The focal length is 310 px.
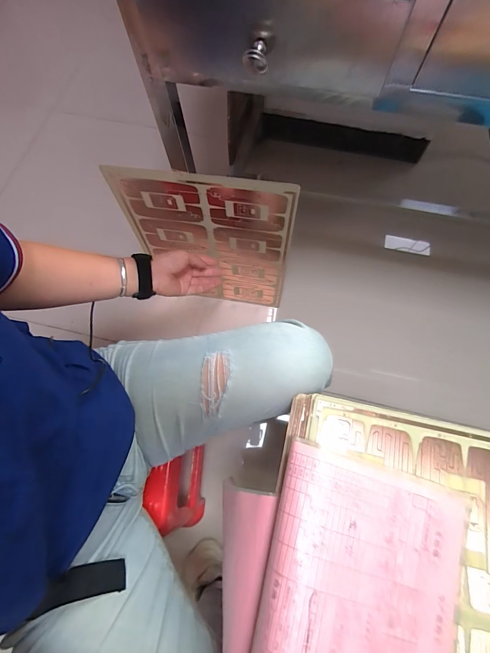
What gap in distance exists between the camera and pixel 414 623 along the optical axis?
292 mm

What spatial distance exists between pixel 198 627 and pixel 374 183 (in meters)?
1.226

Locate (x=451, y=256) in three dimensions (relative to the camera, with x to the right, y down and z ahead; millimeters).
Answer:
(587, -203, 874)

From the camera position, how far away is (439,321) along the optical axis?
0.910m

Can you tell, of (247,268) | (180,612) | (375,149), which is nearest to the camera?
(180,612)

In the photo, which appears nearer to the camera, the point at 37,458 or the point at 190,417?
the point at 37,458

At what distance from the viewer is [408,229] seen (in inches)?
34.82

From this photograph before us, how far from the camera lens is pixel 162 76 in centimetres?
36.3

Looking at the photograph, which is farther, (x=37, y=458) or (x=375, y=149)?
(x=375, y=149)

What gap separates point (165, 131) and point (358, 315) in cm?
77.5

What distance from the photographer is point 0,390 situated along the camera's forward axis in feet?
0.696

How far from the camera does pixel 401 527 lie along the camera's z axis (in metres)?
0.312

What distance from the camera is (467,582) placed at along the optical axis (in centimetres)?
30.5

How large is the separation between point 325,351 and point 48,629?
44.5 cm

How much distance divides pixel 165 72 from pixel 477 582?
62.5 centimetres

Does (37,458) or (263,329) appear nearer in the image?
(37,458)

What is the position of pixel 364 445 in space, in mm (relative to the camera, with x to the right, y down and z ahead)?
(131, 128, 347)

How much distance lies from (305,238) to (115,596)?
87.8 centimetres

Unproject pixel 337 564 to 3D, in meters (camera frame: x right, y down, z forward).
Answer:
(0.085, 0.215, 0.294)

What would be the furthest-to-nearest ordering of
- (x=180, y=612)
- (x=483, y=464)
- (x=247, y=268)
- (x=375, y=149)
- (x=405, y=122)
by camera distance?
(x=375, y=149) > (x=405, y=122) > (x=247, y=268) > (x=180, y=612) > (x=483, y=464)

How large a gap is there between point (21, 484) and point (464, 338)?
101.9 cm

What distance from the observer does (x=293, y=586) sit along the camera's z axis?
285 millimetres

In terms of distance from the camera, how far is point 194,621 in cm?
40.0
